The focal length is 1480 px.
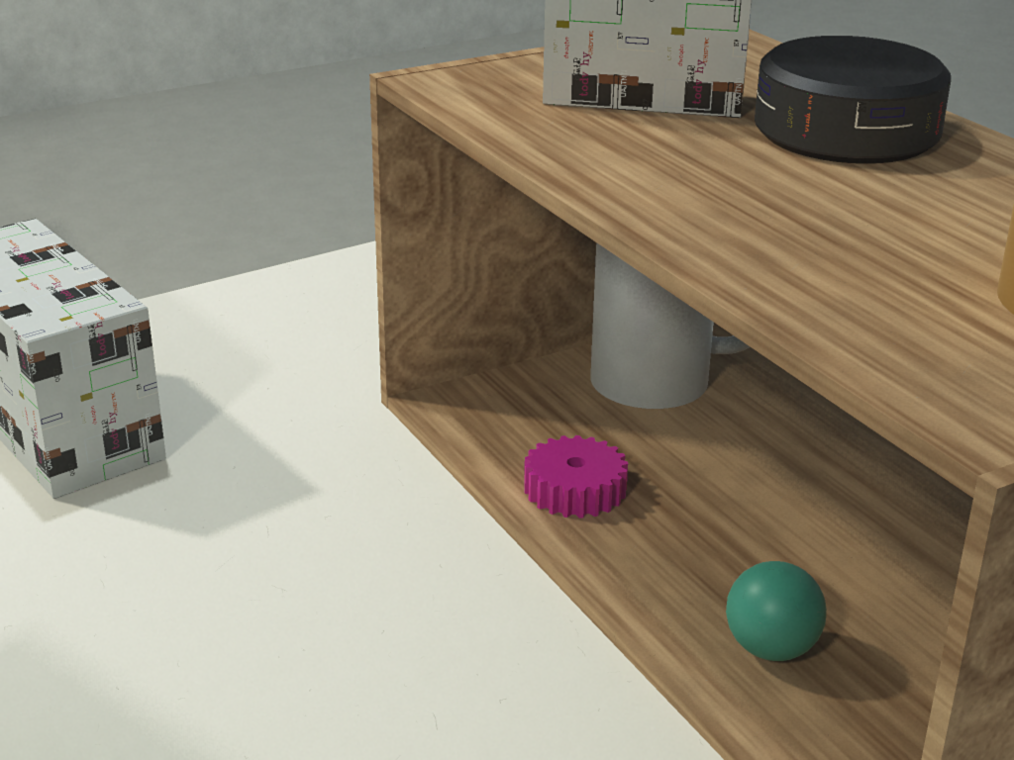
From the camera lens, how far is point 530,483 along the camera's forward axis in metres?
0.744

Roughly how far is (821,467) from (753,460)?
36 mm

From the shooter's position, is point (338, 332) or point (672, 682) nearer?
point (672, 682)

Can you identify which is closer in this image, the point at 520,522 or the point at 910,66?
the point at 910,66

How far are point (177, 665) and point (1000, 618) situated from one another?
357mm

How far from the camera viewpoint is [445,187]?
0.798m

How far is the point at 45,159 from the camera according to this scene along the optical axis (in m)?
3.593

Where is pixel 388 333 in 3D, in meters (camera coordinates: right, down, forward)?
(-0.066, -0.026, 0.822)

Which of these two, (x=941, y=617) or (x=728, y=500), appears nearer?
(x=941, y=617)

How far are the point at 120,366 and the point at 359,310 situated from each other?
22.7cm

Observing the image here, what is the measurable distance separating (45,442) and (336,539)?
0.510ft

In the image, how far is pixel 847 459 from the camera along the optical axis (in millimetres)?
788

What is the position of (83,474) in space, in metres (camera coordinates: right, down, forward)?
(-0.219, 0.049, 0.765)

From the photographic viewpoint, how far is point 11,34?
12.408 ft

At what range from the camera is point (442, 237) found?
811mm

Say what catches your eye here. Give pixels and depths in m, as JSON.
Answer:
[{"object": "box", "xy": [72, 365], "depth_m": 0.736}, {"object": "gear", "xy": [575, 476], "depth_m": 0.741}]

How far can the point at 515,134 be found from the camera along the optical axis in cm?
68.1

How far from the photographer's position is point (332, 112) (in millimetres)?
3915
